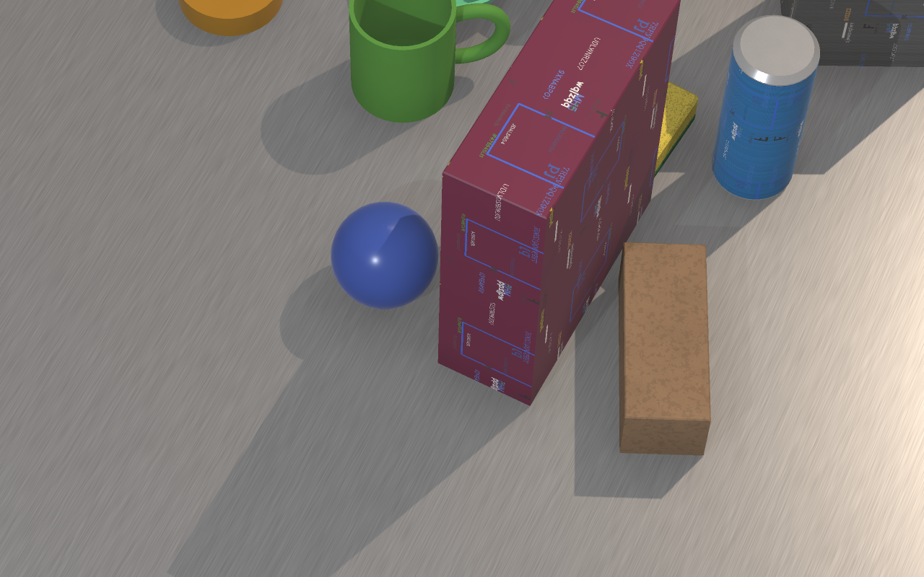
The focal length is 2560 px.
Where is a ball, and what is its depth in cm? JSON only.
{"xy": [384, 255], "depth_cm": 155.4}
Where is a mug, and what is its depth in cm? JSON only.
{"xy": [416, 68], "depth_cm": 163.1}
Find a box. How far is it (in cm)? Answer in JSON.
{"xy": [551, 187], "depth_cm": 140.1}
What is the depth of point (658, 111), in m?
1.55
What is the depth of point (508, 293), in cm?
147.5
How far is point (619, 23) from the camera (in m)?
1.46
